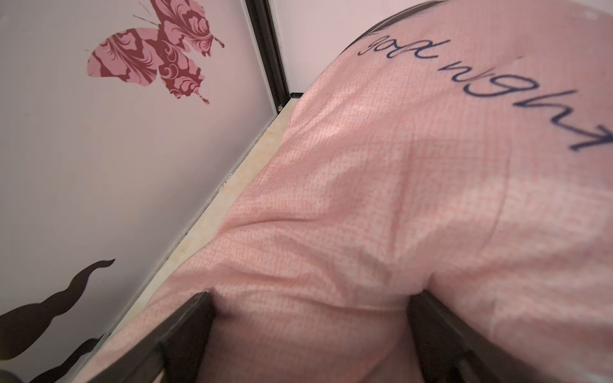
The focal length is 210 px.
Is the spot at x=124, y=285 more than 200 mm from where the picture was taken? Yes.
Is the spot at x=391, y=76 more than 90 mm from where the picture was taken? Yes.
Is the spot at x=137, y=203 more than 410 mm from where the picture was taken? No.
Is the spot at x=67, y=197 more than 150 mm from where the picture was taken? Yes.
